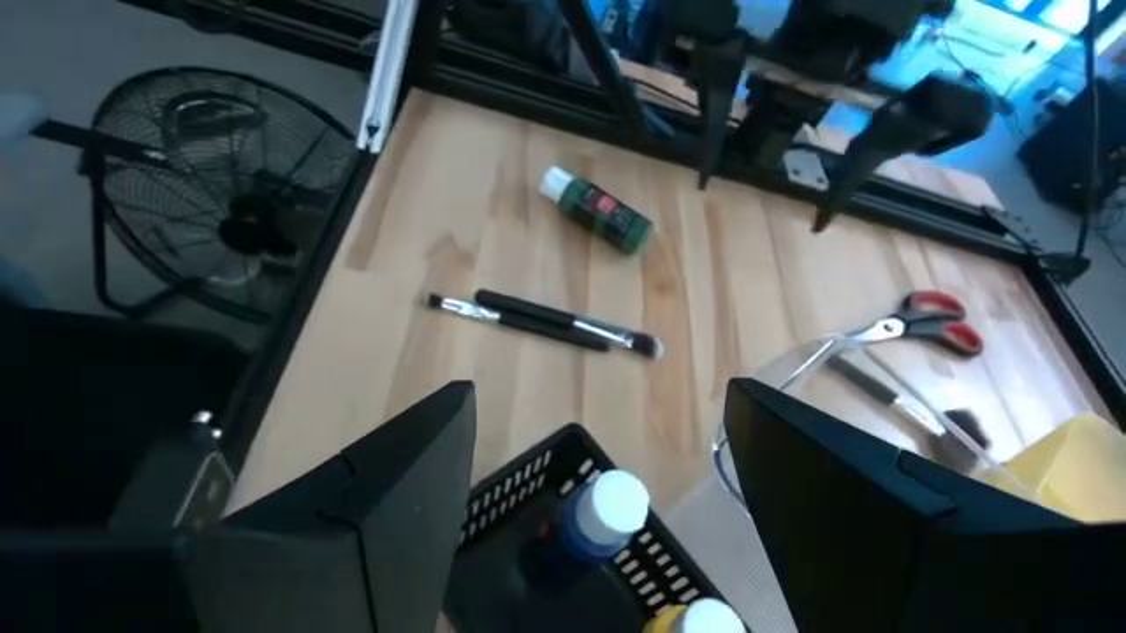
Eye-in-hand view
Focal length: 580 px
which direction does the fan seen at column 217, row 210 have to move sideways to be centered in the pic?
right
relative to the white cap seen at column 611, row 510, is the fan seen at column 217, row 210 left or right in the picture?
left
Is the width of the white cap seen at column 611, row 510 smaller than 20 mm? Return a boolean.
false
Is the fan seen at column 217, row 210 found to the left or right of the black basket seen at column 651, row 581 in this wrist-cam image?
left
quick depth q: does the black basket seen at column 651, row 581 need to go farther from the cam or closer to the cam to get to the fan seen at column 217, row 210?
farther
